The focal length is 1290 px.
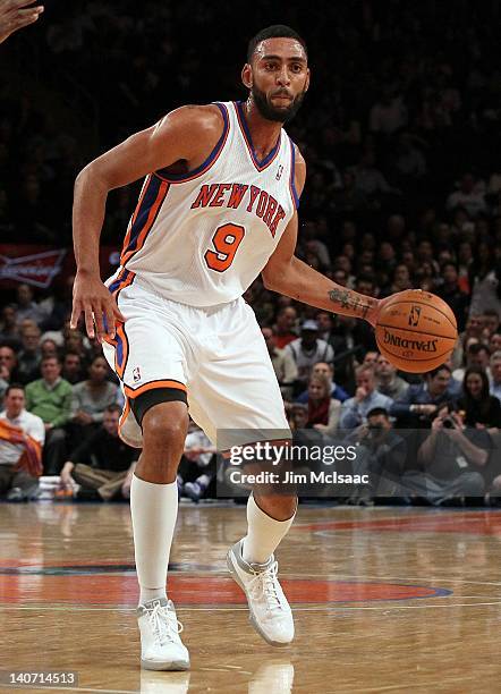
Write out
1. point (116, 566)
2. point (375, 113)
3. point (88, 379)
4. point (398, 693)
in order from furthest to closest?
point (375, 113) > point (88, 379) > point (116, 566) > point (398, 693)

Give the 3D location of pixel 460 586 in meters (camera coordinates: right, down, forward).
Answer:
(0.99, 1.13, 6.07)

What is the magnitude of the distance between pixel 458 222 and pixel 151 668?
12.2 meters

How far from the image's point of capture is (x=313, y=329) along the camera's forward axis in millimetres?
13594

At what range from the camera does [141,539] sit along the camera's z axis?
169 inches

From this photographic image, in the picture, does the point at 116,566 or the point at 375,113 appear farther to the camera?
the point at 375,113

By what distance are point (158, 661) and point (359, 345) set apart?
1001 cm

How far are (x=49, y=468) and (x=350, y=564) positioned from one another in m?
6.84

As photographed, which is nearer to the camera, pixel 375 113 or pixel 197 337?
pixel 197 337

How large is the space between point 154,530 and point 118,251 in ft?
37.1

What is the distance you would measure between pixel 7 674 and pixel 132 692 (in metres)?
0.43

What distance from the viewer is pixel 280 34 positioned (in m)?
4.86

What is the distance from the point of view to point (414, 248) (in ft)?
49.9

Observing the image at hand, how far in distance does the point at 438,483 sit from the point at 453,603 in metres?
6.44

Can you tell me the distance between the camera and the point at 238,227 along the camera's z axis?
15.9 feet

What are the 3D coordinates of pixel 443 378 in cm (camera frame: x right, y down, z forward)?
(182, 29, 1214)

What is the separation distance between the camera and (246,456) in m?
4.91

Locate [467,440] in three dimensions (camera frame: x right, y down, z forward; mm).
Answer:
(1952, 841, 11594)

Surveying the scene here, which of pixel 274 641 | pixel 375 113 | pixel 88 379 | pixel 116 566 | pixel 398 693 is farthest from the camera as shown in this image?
pixel 375 113

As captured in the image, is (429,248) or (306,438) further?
(429,248)

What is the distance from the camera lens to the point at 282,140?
510 cm

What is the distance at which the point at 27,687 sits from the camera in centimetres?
355

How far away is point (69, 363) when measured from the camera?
14086mm
